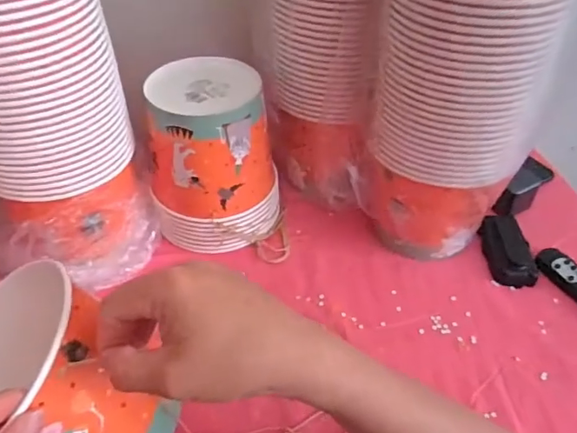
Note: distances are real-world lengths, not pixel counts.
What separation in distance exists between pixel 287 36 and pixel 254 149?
0.129m

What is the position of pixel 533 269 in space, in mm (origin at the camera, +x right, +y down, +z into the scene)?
(295, 64, 607)

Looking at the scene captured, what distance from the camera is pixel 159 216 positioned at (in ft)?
2.020

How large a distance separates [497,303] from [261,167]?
12.54 inches

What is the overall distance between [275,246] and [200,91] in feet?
0.690

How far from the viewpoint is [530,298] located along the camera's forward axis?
591mm

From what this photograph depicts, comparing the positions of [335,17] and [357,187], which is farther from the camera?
[357,187]

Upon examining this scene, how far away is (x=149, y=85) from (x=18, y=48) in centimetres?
13.1

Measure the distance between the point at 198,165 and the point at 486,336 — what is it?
368mm

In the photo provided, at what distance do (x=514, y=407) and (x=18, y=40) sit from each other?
590 millimetres

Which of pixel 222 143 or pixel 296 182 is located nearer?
pixel 222 143

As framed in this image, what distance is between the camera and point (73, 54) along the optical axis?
0.502 m

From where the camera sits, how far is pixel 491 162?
50.9 cm

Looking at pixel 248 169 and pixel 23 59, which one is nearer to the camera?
pixel 23 59

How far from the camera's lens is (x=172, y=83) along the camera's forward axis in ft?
1.867

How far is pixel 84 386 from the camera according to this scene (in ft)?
1.121

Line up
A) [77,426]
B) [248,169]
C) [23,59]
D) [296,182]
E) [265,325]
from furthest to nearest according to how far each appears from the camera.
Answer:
1. [296,182]
2. [248,169]
3. [23,59]
4. [77,426]
5. [265,325]

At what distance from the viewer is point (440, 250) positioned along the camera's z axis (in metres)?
0.613

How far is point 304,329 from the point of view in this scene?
0.302 metres

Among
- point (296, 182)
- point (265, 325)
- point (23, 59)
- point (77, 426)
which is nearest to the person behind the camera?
point (265, 325)

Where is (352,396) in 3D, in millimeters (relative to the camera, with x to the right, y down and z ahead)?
(37, 105, 293)

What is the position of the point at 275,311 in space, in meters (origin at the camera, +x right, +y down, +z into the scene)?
(-0.008, 0.056, 0.296)

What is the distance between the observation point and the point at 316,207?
692 mm
